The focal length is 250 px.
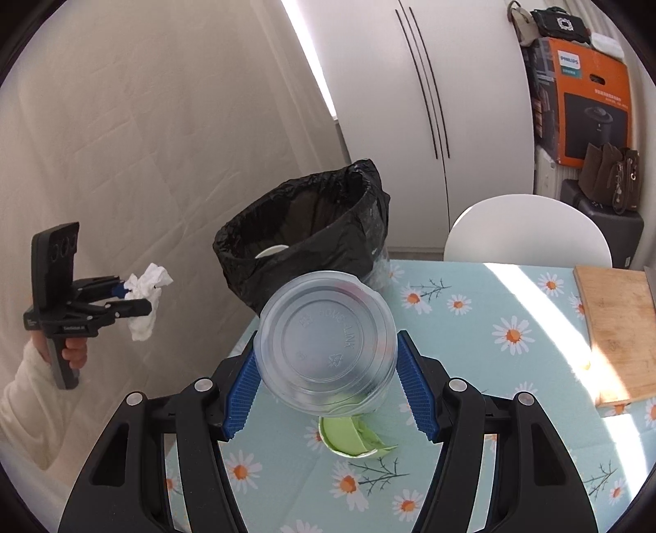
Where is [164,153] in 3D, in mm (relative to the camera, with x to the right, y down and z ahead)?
(-385, -284, 458)

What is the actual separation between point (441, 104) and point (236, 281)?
114.8cm

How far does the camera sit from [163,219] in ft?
1.58

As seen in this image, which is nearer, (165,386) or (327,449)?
(327,449)

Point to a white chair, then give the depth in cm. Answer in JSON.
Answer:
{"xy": [529, 234], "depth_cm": 37.2}

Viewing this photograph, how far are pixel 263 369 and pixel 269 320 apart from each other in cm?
2.0

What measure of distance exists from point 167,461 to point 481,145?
1.50m

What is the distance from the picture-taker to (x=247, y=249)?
1.390 ft

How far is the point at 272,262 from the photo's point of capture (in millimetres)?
259

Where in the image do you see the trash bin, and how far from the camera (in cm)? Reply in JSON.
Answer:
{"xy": [304, 222], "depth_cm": 47.5}

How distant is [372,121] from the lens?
1.07 metres

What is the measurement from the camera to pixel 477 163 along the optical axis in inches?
38.81

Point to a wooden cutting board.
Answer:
[615,328]

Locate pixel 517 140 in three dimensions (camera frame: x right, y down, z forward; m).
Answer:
(0.885, -0.617, 0.797)

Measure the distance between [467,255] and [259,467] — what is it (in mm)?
507

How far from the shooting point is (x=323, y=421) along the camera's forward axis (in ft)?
0.68

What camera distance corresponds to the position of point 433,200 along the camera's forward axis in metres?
1.24

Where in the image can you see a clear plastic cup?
(324, 345)

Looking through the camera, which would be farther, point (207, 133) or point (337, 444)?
point (207, 133)

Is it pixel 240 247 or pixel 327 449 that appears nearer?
pixel 327 449

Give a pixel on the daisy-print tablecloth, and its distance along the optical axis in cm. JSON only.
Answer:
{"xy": [472, 328], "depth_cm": 30.7}

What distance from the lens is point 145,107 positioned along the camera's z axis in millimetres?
379
